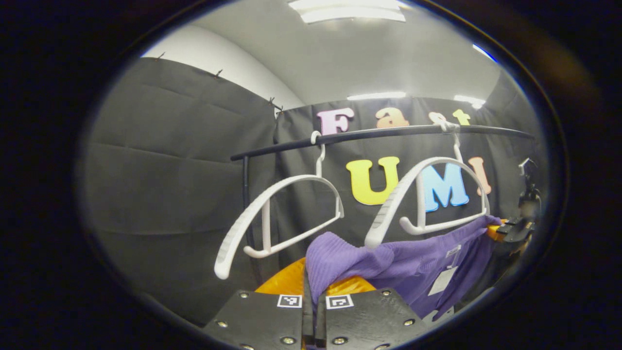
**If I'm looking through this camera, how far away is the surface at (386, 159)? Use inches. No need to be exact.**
35 in

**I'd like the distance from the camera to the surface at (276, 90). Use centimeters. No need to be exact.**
204 cm

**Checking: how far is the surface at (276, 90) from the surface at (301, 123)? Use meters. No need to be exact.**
1.43 m

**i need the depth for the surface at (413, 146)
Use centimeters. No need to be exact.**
83 cm

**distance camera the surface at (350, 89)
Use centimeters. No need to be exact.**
249 cm

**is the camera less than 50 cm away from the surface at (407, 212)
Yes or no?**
no

